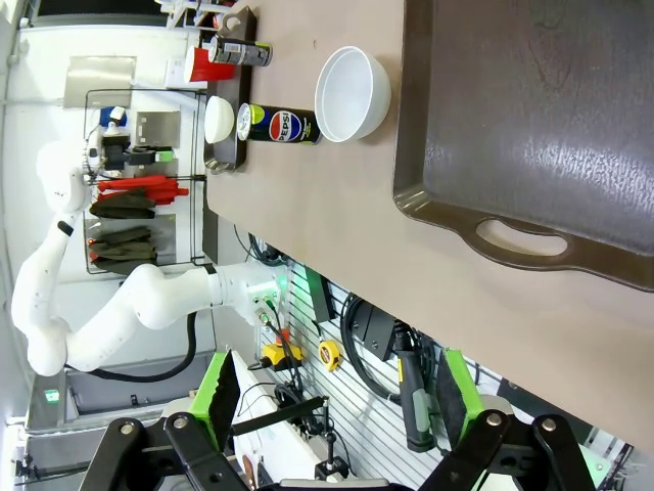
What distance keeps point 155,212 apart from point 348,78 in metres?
4.208

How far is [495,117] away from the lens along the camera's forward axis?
286 mm

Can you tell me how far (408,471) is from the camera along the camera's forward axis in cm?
62.5

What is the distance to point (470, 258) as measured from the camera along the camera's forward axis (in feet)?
1.087

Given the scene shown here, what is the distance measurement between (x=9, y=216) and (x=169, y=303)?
3.930 meters

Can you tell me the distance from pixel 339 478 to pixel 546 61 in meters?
0.871

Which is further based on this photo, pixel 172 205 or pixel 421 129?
pixel 172 205

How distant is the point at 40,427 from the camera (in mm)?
2721

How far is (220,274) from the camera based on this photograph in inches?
37.76

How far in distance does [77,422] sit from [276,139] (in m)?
4.189

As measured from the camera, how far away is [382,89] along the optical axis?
35.9cm

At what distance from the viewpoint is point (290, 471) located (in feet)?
3.065

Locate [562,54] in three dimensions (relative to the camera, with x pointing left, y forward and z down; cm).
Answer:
(-18.3, 21.9, -15.5)

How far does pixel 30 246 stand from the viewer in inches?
129.29

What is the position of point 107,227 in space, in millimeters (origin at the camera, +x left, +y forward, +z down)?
(2558, 3782, -302)

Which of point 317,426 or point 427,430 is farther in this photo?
point 317,426

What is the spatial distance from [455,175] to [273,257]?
70.2cm

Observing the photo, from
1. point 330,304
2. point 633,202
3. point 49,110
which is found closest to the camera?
point 633,202

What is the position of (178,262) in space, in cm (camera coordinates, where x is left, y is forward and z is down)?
(188.9, 442.7, 11.0)

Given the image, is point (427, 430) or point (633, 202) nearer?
point (633, 202)

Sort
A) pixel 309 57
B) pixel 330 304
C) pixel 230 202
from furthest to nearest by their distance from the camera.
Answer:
1. pixel 230 202
2. pixel 330 304
3. pixel 309 57

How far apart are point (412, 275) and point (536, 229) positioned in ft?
0.526

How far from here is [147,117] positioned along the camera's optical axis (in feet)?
12.086
